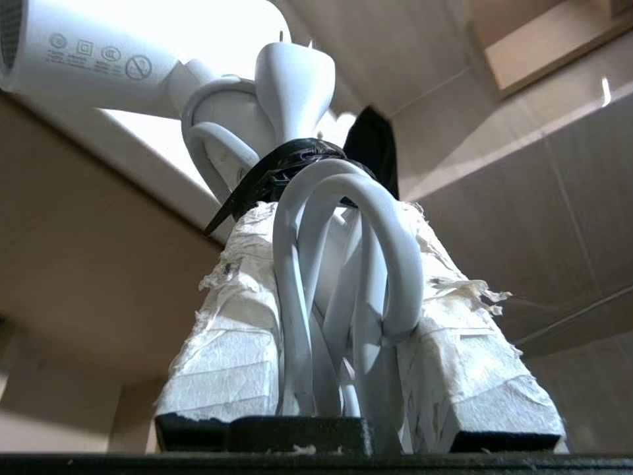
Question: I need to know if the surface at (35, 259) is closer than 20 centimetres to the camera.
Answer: no

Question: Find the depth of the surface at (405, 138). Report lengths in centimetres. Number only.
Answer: 87.6

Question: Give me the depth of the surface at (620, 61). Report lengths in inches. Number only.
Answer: 26.4

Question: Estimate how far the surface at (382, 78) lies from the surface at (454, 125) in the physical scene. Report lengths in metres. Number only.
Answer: 0.185

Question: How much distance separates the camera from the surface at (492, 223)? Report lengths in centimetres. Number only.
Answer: 83.5

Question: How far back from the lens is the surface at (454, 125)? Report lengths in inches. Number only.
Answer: 32.0

